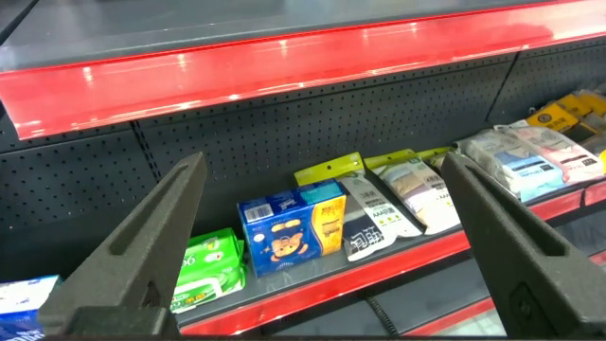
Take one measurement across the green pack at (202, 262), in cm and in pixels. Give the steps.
Actual size ≈ 10.1 cm
Edges: (194, 237), (214, 298)
Size in pixels = √((214 − 194)² + (298 − 237)²) = 64 px
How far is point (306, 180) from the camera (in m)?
0.67
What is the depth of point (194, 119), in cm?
54.4
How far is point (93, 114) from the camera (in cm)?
20.4
